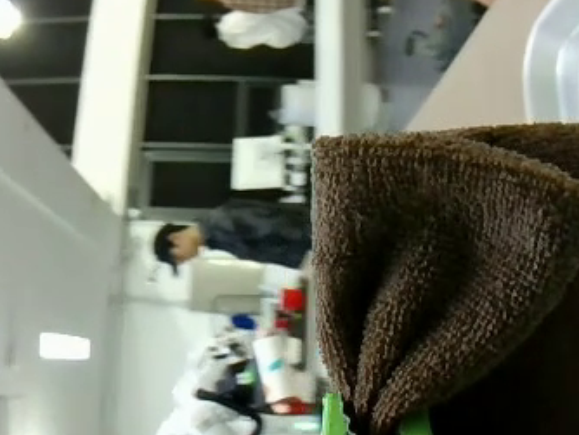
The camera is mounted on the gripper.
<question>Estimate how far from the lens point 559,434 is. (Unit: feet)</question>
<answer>0.4 ft</answer>
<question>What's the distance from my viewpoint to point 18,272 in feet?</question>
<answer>12.1 ft</answer>
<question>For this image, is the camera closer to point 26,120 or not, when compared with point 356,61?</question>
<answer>nope</answer>
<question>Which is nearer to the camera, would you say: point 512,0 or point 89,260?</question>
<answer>point 512,0</answer>
